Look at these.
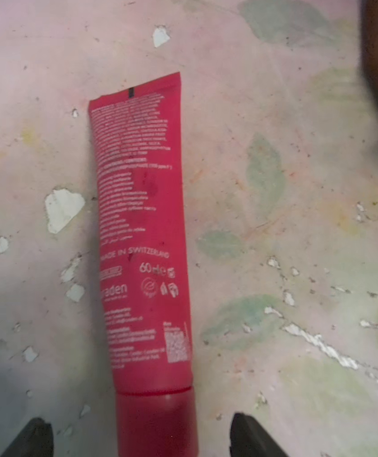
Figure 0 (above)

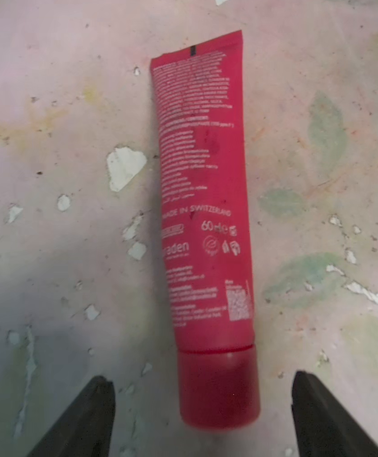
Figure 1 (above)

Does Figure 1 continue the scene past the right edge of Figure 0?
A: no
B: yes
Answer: A
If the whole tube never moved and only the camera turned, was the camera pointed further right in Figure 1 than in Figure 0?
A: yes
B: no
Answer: B
